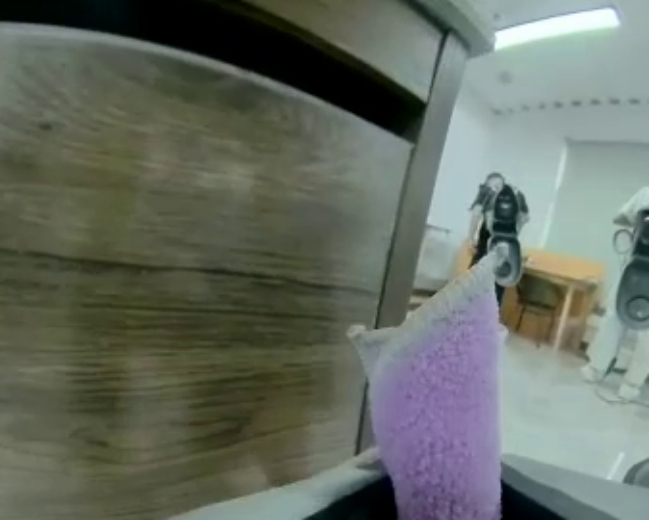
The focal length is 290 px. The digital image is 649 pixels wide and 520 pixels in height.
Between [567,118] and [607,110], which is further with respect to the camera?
[567,118]

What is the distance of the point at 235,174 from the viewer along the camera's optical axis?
0.394 feet

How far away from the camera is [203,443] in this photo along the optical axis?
0.127 metres

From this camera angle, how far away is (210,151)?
0.376ft

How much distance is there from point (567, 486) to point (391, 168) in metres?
0.153

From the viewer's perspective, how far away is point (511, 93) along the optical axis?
3.119 m

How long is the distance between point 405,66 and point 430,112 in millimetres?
27

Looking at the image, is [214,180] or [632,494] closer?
[632,494]

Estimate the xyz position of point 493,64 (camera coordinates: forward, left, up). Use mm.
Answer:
(2742, -1694, 2377)

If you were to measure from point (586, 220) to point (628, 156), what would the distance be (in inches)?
38.45

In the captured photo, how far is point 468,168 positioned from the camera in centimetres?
399.8

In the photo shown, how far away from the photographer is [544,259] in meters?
2.598

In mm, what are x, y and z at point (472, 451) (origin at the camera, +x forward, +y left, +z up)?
(51, -30, -44)

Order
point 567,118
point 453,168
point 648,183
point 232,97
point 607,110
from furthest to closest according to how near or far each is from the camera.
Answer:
1. point 453,168
2. point 567,118
3. point 607,110
4. point 648,183
5. point 232,97

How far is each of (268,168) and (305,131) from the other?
22 millimetres

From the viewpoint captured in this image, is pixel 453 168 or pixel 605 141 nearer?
pixel 605 141

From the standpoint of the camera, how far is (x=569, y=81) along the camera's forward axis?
2.318 meters

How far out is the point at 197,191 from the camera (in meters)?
0.116

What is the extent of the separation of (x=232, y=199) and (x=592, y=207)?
12.846 feet

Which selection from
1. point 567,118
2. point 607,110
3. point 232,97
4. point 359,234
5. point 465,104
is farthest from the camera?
point 465,104

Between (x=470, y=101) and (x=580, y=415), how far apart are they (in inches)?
161.95

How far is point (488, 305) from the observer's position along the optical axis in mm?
70

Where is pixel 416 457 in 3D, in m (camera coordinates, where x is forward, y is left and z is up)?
(0.056, -0.018, -0.045)
